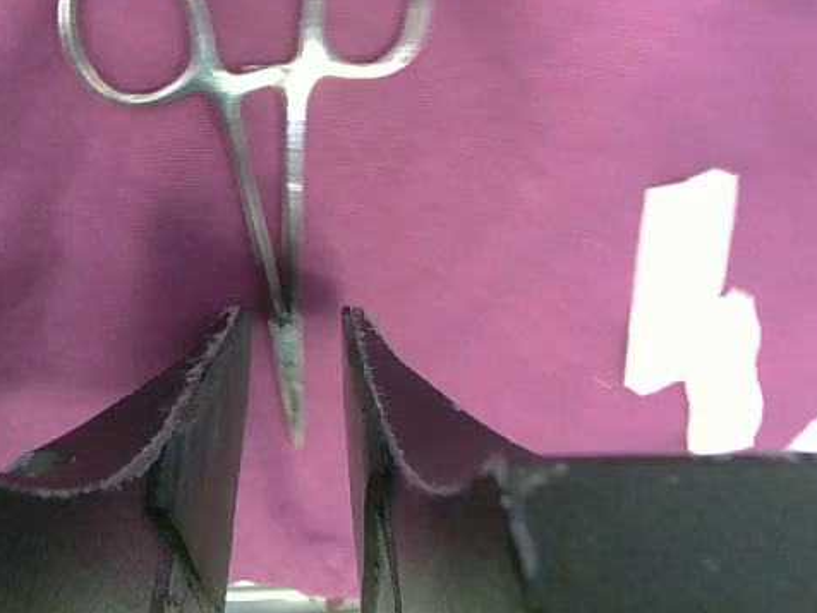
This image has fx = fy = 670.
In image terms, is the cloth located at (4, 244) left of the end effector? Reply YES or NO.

YES

